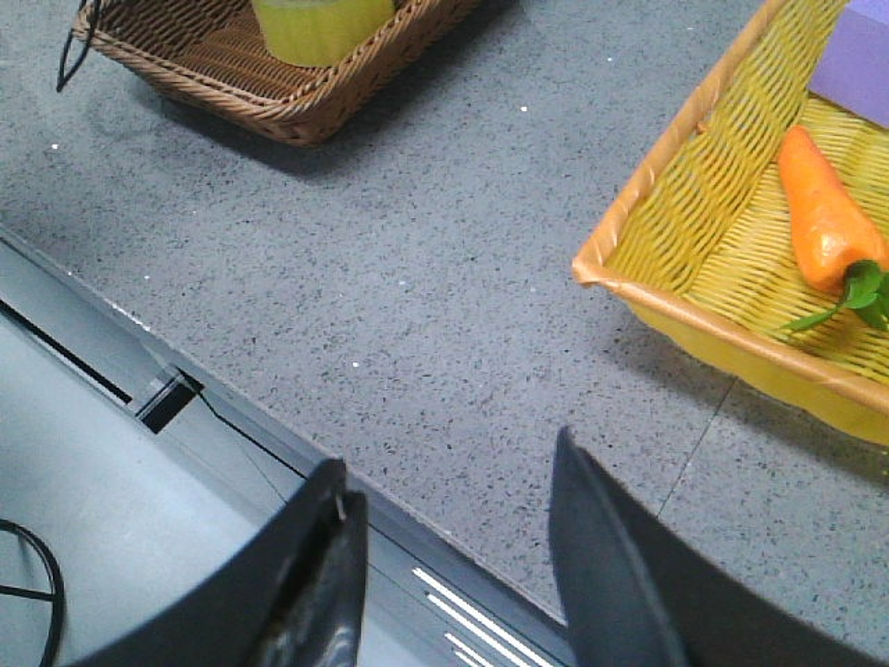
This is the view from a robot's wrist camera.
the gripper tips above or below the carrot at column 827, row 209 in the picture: below
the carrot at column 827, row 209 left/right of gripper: right
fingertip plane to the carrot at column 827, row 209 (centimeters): 25.3
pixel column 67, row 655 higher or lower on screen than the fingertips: lower
